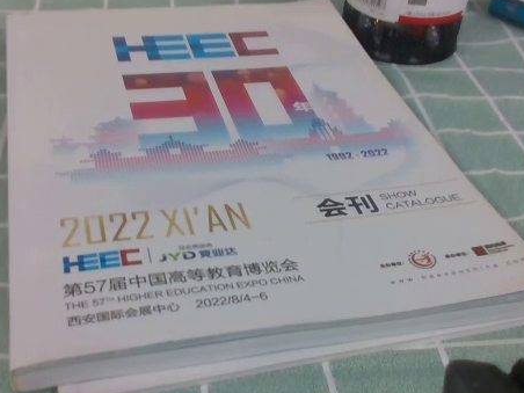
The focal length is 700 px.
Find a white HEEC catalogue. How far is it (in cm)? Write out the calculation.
Position in the image: (249, 185)
Edge pixels: (8, 211), (475, 186)
Size in the image = sqrt((475 - 8)**2 + (211 - 186)**2) = 468 px
Real size ~ 22.0 cm
Depth = focal length * real size / size in the image = 700 * 22.0 / 468 = 32.9 cm
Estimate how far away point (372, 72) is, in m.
0.426
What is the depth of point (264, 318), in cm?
27.4
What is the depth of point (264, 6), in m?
0.490
